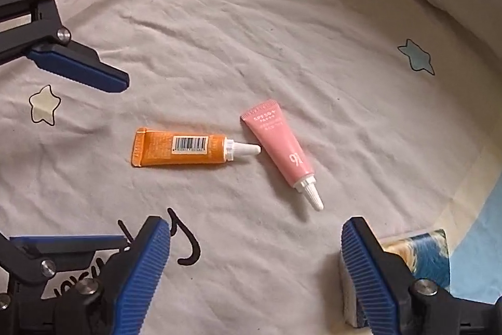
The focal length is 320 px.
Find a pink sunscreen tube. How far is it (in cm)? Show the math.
Location: (266, 120)
Edge pixels: (255, 106), (316, 188)
Size in the image = sqrt((316 - 255)^2 + (188 - 106)^2) = 102 px
Actual size ≈ 6.2 cm
Distance = focal length * actual size / size in the image = 320 * 6.2 / 102 = 19.5 cm
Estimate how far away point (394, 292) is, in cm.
7.0
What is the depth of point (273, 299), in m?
0.157
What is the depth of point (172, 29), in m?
0.218
